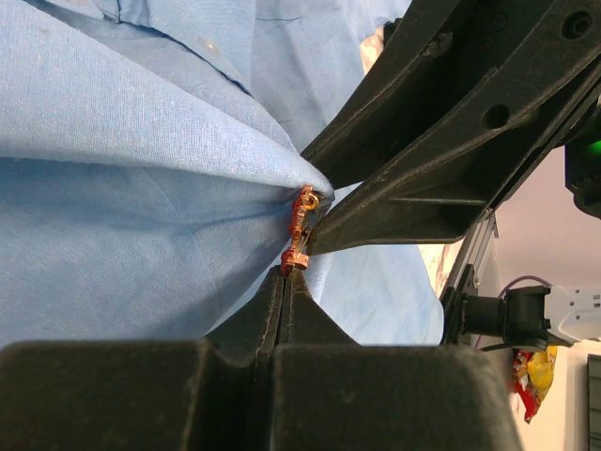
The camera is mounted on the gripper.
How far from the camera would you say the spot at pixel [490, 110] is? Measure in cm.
The camera is 12.4 cm from the spot at pixel [490, 110].

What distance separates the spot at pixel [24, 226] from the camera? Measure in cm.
I'd say 14.0 cm.

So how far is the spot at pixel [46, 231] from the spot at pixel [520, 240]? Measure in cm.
I'd say 88.1 cm.

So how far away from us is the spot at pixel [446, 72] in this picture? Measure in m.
It's roughly 0.156 m from the lens.

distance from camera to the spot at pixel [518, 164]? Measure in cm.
Looks like 14.1 cm.

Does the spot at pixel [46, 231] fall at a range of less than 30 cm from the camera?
Yes.

